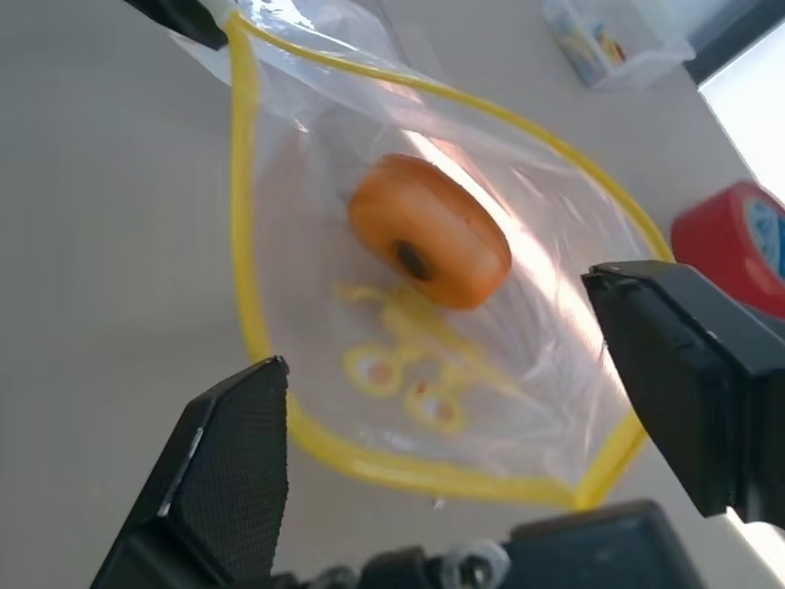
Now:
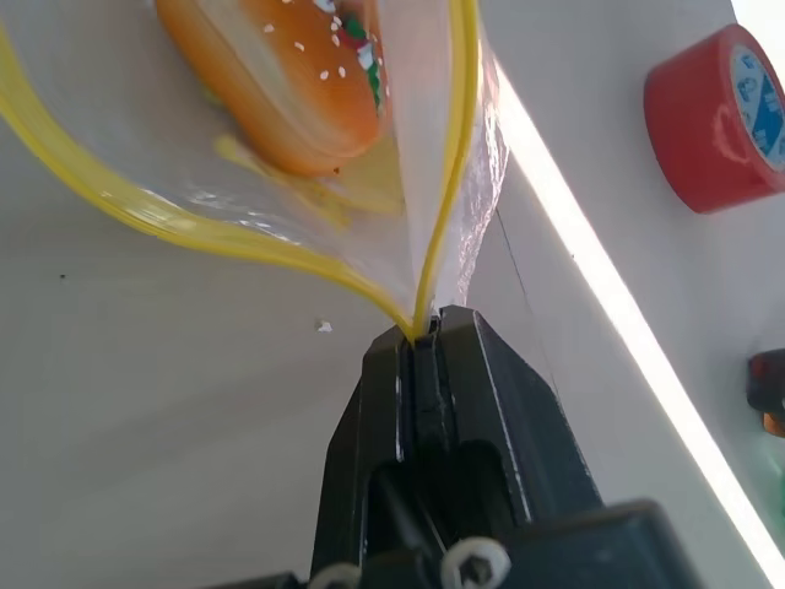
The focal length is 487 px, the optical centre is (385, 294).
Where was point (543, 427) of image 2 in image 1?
on the gripper
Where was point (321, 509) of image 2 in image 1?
on the gripper
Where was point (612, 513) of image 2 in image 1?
on the gripper
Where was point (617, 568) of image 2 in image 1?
on the gripper
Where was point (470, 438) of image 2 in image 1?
on the gripper
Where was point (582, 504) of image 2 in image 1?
on the gripper
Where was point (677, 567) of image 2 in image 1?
on the gripper
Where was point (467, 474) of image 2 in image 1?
on the gripper
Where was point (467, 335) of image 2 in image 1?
on the gripper
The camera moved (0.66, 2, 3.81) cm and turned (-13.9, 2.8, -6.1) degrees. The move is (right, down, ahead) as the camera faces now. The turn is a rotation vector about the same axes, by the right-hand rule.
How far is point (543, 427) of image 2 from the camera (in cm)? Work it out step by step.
Same point in image 1: it moves with the camera, so can't triangulate
Estimated depth ≈ 6.1 cm
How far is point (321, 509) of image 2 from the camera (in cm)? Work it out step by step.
Same point in image 1: it moves with the camera, so can't triangulate
Estimated depth ≈ 6.0 cm
